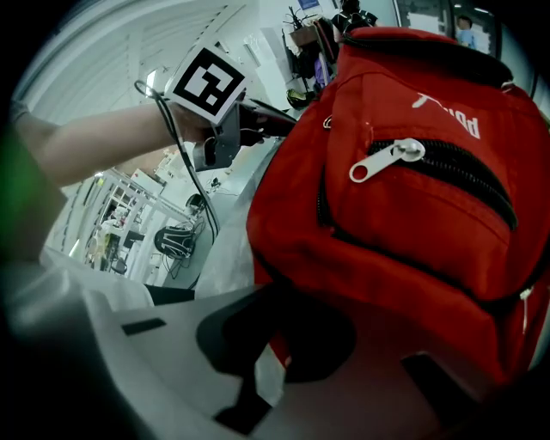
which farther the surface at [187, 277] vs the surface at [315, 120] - The surface at [187, 277].
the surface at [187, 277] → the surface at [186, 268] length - 0.11 m.
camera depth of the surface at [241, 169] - 1.74 m.
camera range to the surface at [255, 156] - 1.77 m.
